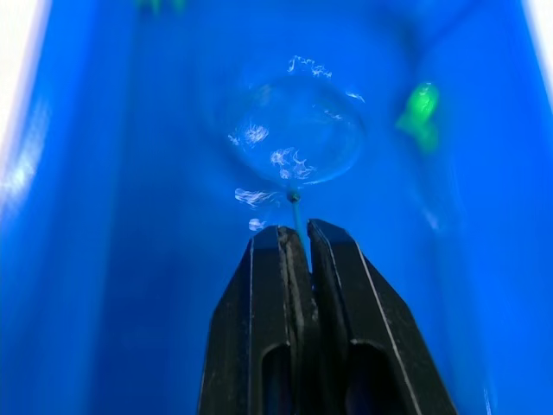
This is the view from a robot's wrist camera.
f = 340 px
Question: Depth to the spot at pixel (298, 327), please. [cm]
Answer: The spot at pixel (298, 327) sits about 6.2cm away.

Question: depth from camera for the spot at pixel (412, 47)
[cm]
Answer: 18.0cm from the camera.

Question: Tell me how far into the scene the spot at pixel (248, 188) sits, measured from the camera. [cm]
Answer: It's about 13.9cm away.

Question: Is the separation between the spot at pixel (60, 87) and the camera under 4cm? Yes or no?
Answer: No

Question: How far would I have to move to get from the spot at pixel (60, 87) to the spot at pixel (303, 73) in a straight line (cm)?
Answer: 10.8cm or so.

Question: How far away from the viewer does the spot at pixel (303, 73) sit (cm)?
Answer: Somewhere near 16.1cm.

